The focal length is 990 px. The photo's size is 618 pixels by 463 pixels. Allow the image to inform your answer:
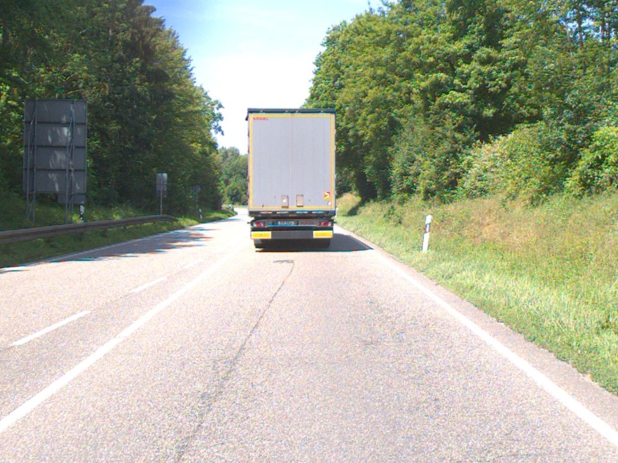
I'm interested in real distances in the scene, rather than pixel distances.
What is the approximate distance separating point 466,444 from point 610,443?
0.92m

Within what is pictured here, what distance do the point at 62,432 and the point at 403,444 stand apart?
2265 millimetres

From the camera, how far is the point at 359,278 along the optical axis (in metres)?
19.6

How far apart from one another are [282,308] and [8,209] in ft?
84.1

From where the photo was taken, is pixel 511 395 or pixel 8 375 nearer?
pixel 511 395

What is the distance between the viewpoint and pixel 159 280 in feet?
62.0

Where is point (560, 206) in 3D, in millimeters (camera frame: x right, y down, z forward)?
(6145, -569, 23906)

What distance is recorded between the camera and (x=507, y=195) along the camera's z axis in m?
34.3

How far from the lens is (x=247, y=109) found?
2763 centimetres

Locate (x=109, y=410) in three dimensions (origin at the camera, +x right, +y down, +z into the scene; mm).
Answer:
(-1449, 1236, 7274)

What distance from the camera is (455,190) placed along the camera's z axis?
47.3 m

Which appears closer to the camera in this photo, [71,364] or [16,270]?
[71,364]

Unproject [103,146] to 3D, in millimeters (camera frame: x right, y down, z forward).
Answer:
(-12526, -4920, 60484)

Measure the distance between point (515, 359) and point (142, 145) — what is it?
196 feet

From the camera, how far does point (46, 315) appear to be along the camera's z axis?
1317 centimetres

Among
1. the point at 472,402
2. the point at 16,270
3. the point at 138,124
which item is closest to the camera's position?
the point at 472,402

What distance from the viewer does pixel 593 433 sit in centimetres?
665

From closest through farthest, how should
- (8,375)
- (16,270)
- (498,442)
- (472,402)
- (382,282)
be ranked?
(498,442) < (472,402) < (8,375) < (382,282) < (16,270)

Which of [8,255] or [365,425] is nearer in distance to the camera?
[365,425]

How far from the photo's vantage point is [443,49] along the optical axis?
48.2 meters

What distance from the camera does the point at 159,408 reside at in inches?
290

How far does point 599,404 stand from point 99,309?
8129 millimetres

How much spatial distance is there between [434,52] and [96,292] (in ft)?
114
